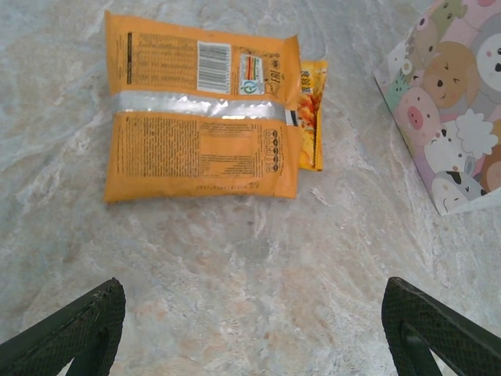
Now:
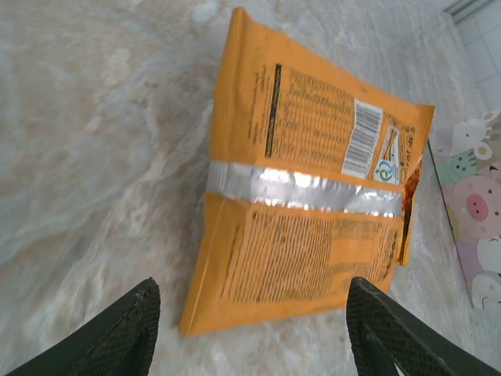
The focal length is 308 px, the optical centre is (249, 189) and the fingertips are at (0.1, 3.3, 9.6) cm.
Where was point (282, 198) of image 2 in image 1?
[144, 107]
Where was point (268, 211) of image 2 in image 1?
[136, 116]
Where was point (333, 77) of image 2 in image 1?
[176, 31]
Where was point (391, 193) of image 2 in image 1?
[258, 101]
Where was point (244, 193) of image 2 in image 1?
[119, 107]
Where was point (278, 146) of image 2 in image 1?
[135, 77]
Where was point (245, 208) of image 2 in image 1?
[121, 116]
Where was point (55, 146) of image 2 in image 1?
[36, 114]
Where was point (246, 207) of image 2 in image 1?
[121, 115]
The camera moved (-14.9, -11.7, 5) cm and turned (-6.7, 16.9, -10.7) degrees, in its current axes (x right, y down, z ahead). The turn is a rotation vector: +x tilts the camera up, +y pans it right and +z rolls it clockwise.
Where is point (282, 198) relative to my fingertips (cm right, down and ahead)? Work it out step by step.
Same point in image 1: (144, 107)
Lens distortion: small
With the camera's turn undone = (144, 107) rotated by (6.7, -16.9, 10.7) degrees = (46, 18)
Disparity in x = 46 - 282 = -236 px
Pixels from centre = 46 - 249 = -203 px
Depth = (focal length * move right - pixels from centre * move ahead) / disparity = (308 * (-14.9) - (-203) * 5) / (-236) = (-4589.2 - (-1015)) / (-236) = -3574.2 / (-236) = 15.1 cm
Right of the camera = (x - centre x) * depth / focal length = (282 - 249) * 15.1 / 308 = 1.6 cm
Down from the camera = (y - centre y) * depth / focal length = (198 - 189) * 15.1 / 308 = 0.4 cm
From the fingertips = (right, down, depth) - fingertips = (1.6, 0.4, 15.1) - (0.1, 3.3, 9.6) = (1.5, -2.9, 5.5) cm
Between the fingers? no
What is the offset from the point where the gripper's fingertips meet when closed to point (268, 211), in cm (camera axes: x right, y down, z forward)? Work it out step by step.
Same point in image 1: (136, 116)
Lens distortion: small
With the camera's turn undone = (136, 116) rotated by (6.7, -16.9, 10.7) degrees = (33, 26)
Disparity in x = 33 - 268 = -235 px
Pixels from centre = 33 - 249 = -216 px
Depth = (focal length * move right - pixels from centre * move ahead) / disparity = (308 * (-14.9) - (-216) * 5) / (-235) = (-4589.2 - (-1080)) / (-235) = -3509.2 / (-235) = 14.9 cm
Right of the camera = (x - centre x) * depth / focal length = (268 - 249) * 14.9 / 308 = 0.9 cm
Down from the camera = (y - centre y) * depth / focal length = (211 - 189) * 14.9 / 308 = 1.1 cm
From the fingertips = (right, down, depth) - fingertips = (0.9, 1.1, 14.9) - (0.1, 3.3, 9.6) = (0.8, -2.2, 5.3) cm
Between the fingers? no
